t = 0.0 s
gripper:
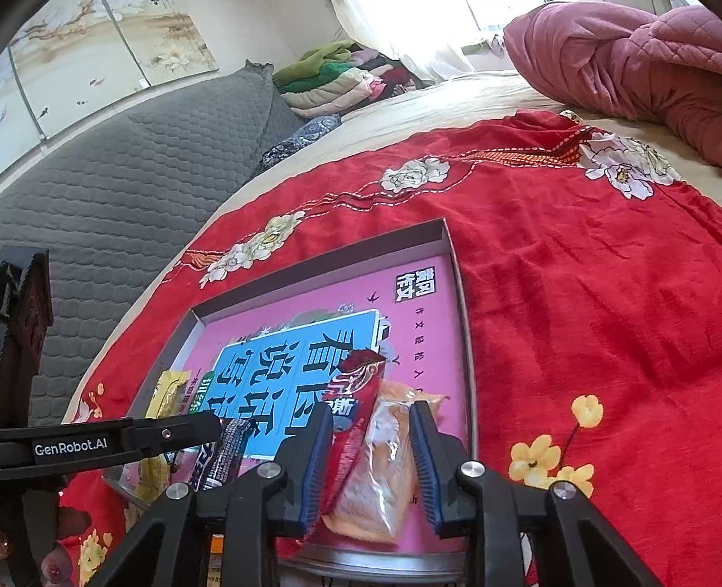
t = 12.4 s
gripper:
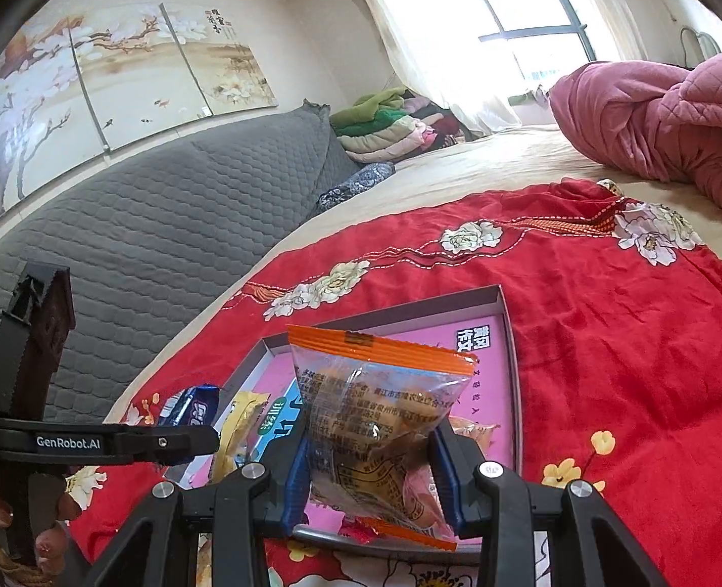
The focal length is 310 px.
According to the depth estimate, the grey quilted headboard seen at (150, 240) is 29 inches from the camera.
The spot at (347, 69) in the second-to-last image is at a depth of 59 inches.
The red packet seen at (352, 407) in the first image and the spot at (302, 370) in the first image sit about 3 inches from each other.
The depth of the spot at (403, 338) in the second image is 12 inches.
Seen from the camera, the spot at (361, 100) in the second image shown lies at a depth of 71 inches.
